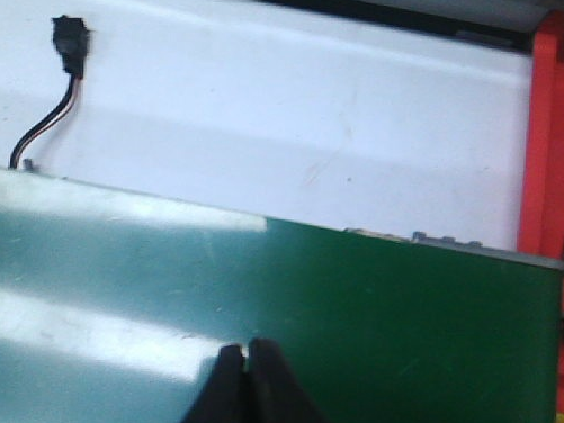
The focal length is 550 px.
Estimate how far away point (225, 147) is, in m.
0.36
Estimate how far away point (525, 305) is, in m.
0.27
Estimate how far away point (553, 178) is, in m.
0.35
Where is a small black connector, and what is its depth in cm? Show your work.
Location: (70, 29)
Edge pixels: (70, 17), (70, 74)
Size in the image = 74 - 17 = 57 px
Real size ≈ 3.8 cm
Depth = focal length · real size / size in the image = 550 · 3.8 / 57 = 36.7 cm
